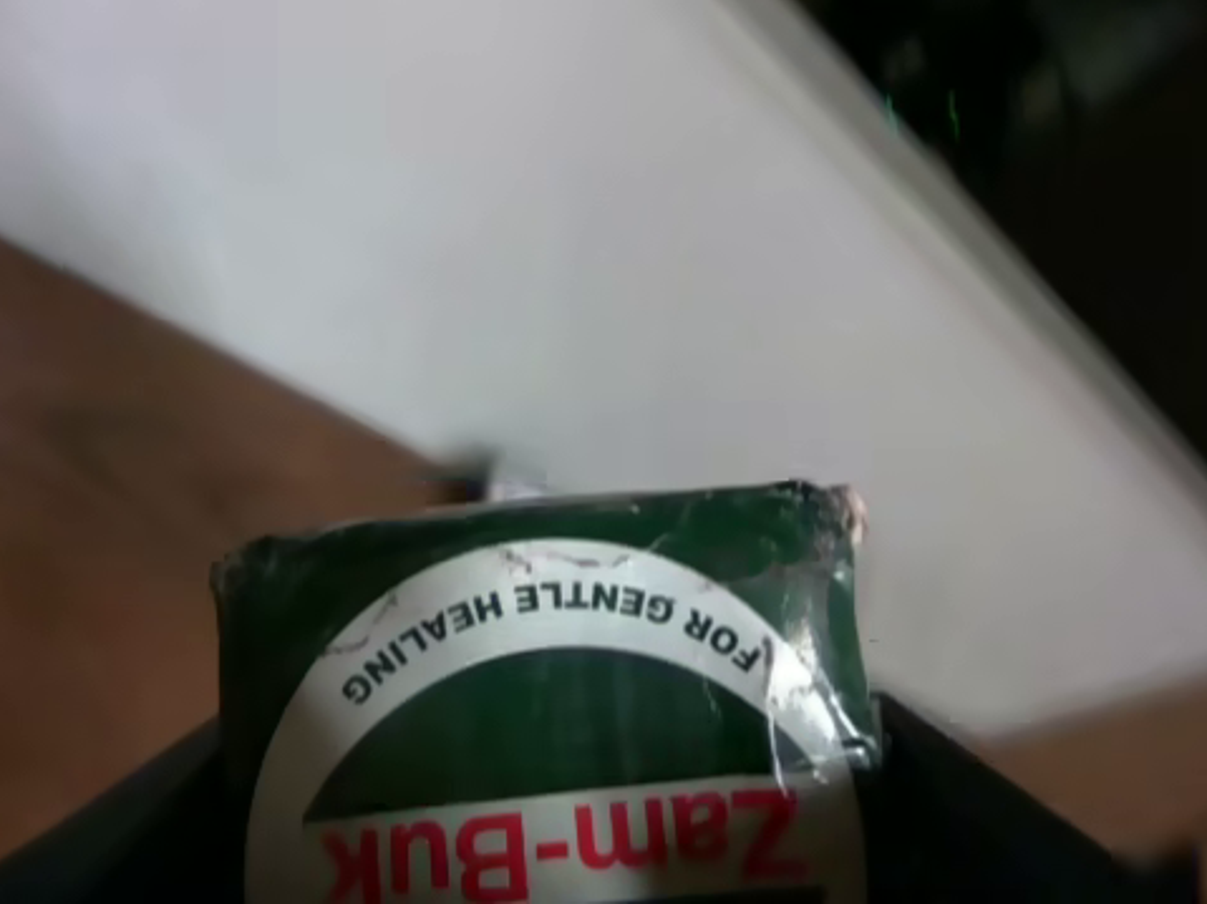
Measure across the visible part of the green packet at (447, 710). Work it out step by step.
Actual span ≈ 6.0 cm
Edges: (222, 723), (866, 688)
Span in the image = sqrt((866 - 222)^2 + (723 - 688)^2) = 645 px
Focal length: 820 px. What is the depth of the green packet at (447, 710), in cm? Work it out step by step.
Distance from the camera = focal length * actual span / span in the image = 820 * 6.0 / 645 = 7.6 cm
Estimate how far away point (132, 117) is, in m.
0.43
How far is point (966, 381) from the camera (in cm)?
55.3
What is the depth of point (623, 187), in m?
0.45
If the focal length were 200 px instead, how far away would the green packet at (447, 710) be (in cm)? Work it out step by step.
Distance from the camera = focal length * actual span / span in the image = 200 * 6.0 / 645 = 1.9 cm
